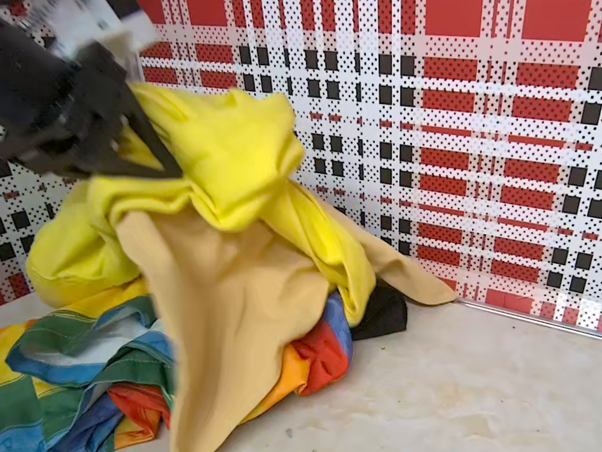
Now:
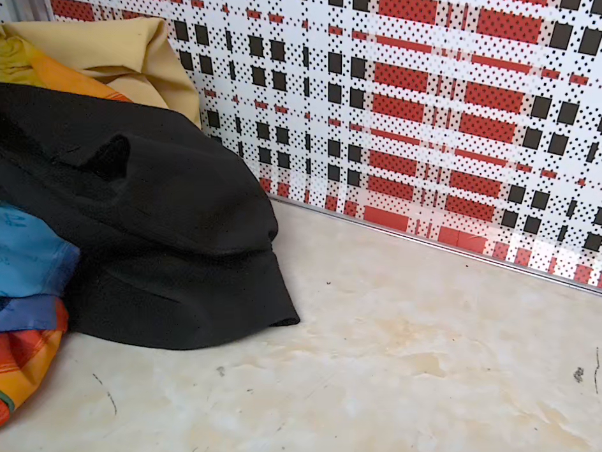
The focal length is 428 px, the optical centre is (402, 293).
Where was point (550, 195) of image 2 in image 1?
[593, 256]
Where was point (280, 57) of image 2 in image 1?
[338, 149]
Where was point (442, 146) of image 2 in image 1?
[485, 216]
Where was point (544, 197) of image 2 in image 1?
[587, 258]
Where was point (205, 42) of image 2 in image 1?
hidden
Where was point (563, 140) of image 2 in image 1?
[601, 204]
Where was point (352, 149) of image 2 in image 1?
[403, 223]
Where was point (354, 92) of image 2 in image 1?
[403, 173]
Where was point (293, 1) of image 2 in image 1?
[349, 103]
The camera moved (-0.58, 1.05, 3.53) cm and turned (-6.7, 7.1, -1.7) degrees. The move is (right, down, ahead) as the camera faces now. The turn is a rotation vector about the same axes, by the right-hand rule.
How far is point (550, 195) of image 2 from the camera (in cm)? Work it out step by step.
Same point in image 1: (593, 256)
Lens distortion: small, but non-square pixels can throw off triangulation
Estimated depth: about 53.6 cm
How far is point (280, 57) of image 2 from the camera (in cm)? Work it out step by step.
Same point in image 1: (338, 149)
Lens distortion: small, but non-square pixels can throw off triangulation
Estimated depth: about 54.8 cm
